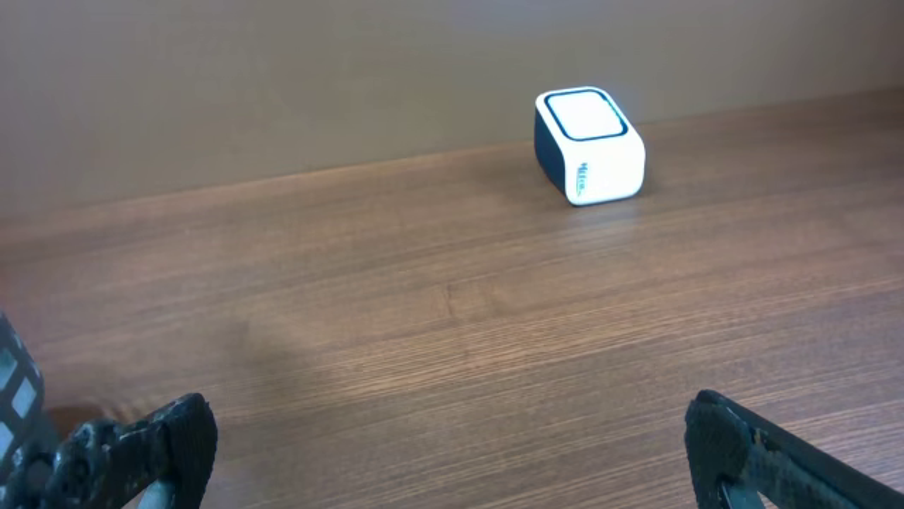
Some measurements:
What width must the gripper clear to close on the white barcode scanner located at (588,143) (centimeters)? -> Close to 11.2 centimeters.
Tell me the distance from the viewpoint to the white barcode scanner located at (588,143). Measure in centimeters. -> About 45.9 centimeters from the camera.
